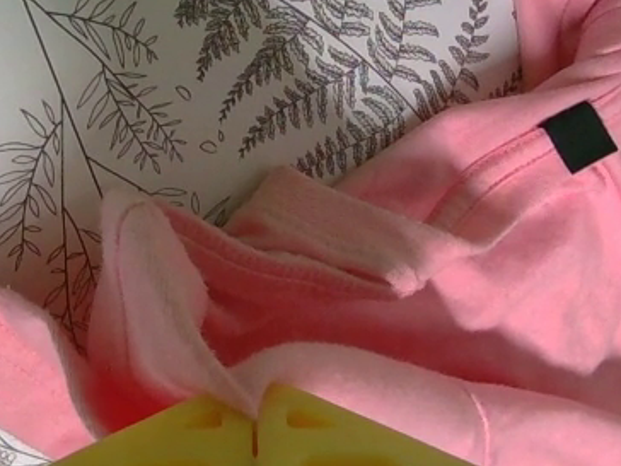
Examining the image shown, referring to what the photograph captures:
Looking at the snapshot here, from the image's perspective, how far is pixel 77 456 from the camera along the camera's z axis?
72 millimetres

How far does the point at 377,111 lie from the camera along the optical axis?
20.1cm

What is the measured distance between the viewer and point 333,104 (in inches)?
7.48

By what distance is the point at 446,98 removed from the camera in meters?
0.215

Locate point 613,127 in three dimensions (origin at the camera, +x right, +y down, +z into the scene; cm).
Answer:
(9.7, -3.5, 22.2)

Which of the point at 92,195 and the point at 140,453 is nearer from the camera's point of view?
the point at 140,453

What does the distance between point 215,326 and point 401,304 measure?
0.061m

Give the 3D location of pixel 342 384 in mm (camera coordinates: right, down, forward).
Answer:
(8, 38, 172)

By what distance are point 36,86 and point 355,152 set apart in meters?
0.097

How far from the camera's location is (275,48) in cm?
17.2

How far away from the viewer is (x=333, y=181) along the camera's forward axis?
0.202 m

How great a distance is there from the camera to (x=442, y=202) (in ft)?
0.695

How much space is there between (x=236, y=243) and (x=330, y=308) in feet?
0.120

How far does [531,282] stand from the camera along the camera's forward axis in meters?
0.238

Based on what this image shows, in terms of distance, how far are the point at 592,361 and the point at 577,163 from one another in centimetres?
11.0

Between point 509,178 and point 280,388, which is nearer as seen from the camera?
point 280,388
